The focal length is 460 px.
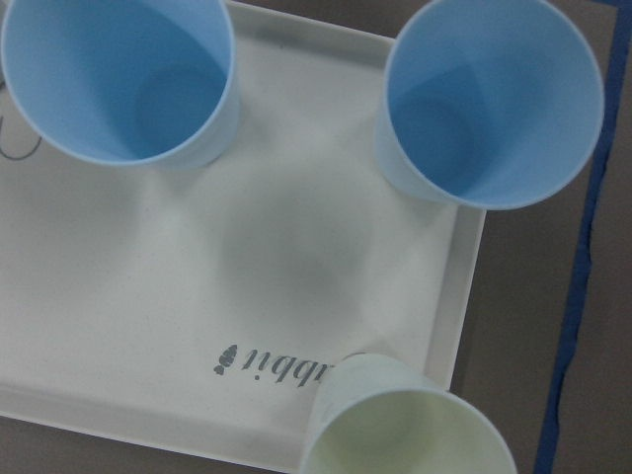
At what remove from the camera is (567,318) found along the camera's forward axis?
244mm

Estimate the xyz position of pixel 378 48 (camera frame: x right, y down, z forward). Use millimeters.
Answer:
(31, -95, 229)

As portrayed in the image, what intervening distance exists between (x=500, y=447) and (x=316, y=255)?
0.390 ft

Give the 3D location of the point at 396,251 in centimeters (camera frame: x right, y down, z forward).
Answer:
(4.1, 0.6, 23.6)

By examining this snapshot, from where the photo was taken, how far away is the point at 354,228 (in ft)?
0.77

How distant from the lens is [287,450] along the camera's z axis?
0.767ft

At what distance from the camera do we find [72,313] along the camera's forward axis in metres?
0.23

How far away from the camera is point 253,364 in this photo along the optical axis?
235 mm

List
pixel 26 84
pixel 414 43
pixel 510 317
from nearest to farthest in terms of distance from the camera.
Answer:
pixel 26 84 < pixel 414 43 < pixel 510 317

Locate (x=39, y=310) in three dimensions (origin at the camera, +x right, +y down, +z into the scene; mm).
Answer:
(-140, 36, 231)

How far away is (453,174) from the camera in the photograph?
0.23 meters

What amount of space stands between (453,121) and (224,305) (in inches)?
5.86

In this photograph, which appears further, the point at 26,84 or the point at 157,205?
the point at 157,205

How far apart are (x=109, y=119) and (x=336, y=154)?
10.8cm

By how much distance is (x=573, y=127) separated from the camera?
16.7 cm

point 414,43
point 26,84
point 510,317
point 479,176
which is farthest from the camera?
point 510,317

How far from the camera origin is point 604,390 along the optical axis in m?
0.24

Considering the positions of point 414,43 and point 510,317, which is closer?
point 414,43

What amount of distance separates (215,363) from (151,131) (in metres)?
0.12

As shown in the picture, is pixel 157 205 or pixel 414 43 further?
pixel 157 205

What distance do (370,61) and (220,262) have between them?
127 millimetres

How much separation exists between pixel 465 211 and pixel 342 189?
0.07 m

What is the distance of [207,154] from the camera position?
0.654 ft
